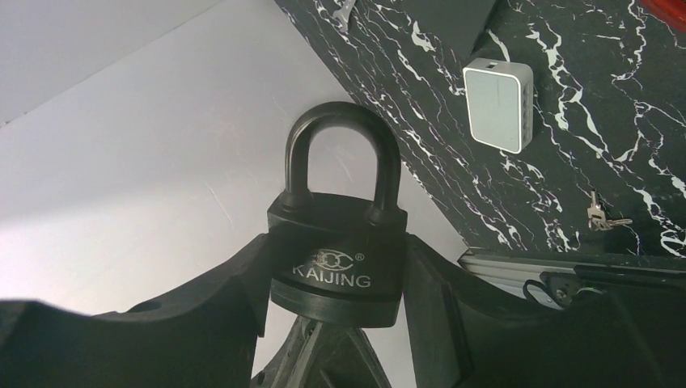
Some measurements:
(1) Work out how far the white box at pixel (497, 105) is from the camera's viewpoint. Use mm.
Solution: 387 mm
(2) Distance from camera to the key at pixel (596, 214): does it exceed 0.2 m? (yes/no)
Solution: Yes
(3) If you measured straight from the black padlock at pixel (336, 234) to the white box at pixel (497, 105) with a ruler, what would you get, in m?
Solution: 0.332 m
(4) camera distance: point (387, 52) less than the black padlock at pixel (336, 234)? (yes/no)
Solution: No
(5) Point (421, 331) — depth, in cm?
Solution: 11.1 cm
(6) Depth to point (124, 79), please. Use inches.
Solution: 25.5 in
